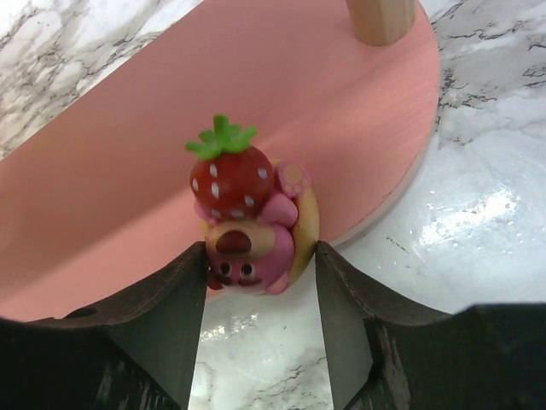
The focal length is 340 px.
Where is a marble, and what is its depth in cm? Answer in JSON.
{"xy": [459, 243], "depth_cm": 15.9}
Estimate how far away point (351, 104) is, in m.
0.16
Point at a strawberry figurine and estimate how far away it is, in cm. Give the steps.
Position in the image: (232, 179)
Opposite edges: (223, 115), (236, 219)
Span in the image = √((236 − 223)² + (219 − 115)²) = 105 px
Real span ≈ 3.8 cm
Depth = focal length × real span ÷ span in the image = 340 × 3.8 ÷ 105 = 12.3 cm
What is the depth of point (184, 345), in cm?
10.8
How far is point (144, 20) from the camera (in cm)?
28.4
